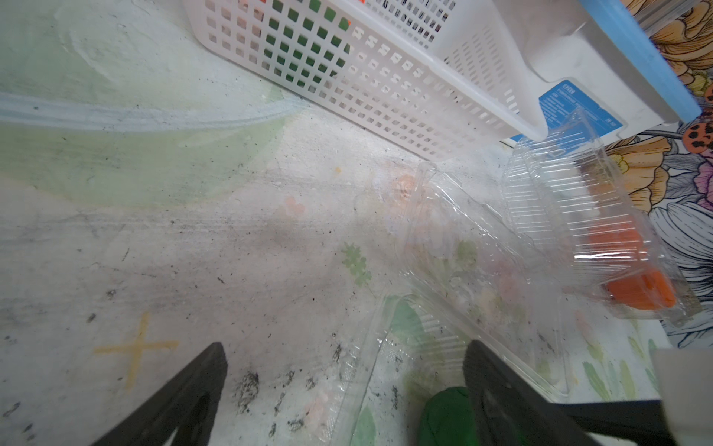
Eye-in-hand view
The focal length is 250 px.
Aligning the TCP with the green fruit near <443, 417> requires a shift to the right.
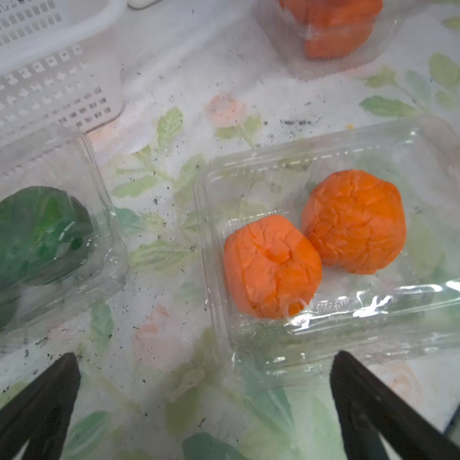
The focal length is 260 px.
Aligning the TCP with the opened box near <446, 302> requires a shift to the right.
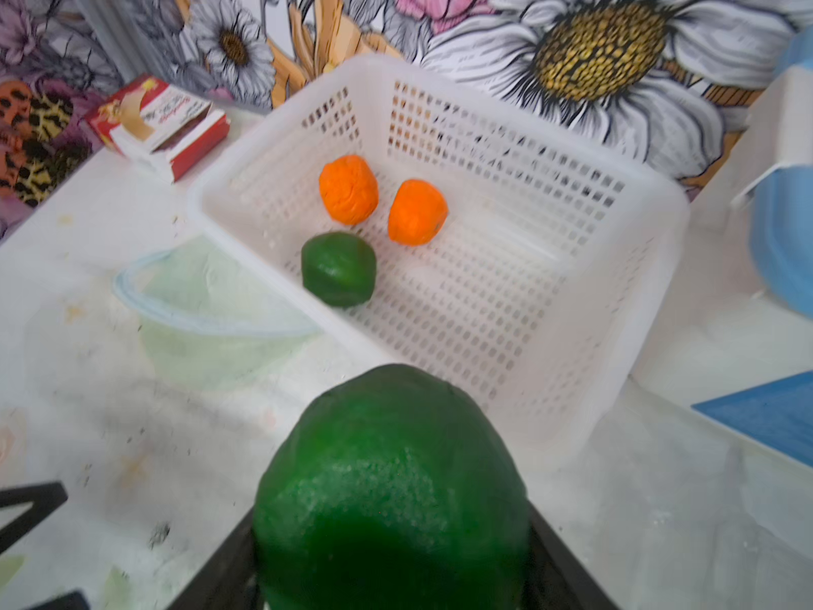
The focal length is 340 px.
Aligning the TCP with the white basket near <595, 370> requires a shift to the right.
